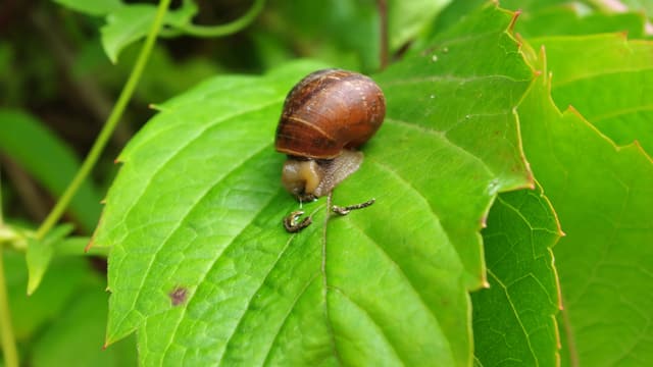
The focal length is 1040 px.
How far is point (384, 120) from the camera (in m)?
0.256
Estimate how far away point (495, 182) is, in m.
0.205
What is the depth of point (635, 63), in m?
0.245
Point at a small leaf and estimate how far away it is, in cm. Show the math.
Position in the image: (43, 254)
Endpoints: (28, 294), (60, 225)
Apparent size = √((60 − 28)² + (294 − 225)²) = 76 px
True size ≈ 1.8 cm
Depth = focal length × true size / apparent size = 1040 × 1.8 / 76 = 24.6 cm
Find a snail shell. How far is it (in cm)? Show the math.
Position in the image: (327, 129)
Endpoints: (294, 195), (355, 72)
Apparent size = √((355 − 294)² + (195 − 72)²) = 137 px
True size ≈ 3.3 cm
Depth = focal length × true size / apparent size = 1040 × 3.3 / 137 = 25.1 cm
